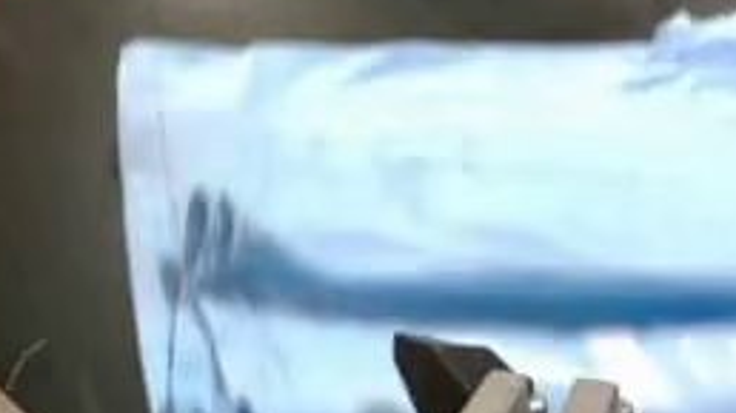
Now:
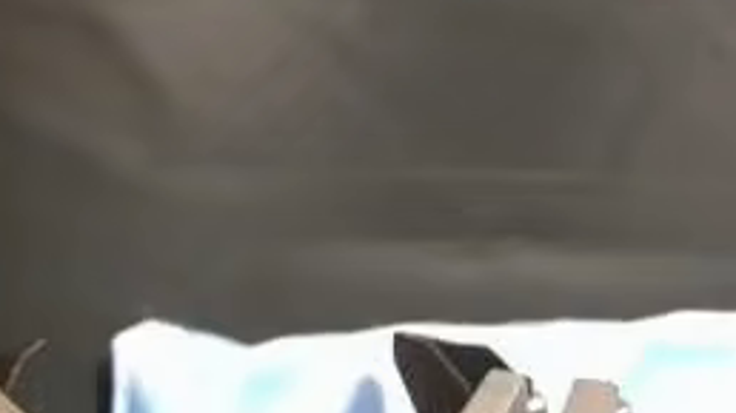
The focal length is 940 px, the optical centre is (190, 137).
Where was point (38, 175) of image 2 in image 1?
out of view
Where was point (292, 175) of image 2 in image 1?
[87, 88]
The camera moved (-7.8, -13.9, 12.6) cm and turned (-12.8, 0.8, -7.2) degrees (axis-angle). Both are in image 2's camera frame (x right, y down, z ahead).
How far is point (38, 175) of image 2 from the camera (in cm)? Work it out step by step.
Match in image 1: out of view, so can't triangulate
Depth ≈ 28.4 cm
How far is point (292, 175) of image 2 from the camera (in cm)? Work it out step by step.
Match in image 1: (87, 88)
Lens distortion: small
Corrected for the turn = (87, 88) rotated by (12.8, -0.8, 7.2) degrees = (90, -143)
Disparity in y = -143 - 175 = -318 px
Pixels from centre = -143 - 137 = -280 px
Depth = (focal length × move down - pixels from centre × move ahead) / disparity = (940 × (-13.9) - (-280) × 12.6) / (-318) = (-13066 - (-3528)) / (-318) = -9538 / (-318) = 30.0 cm
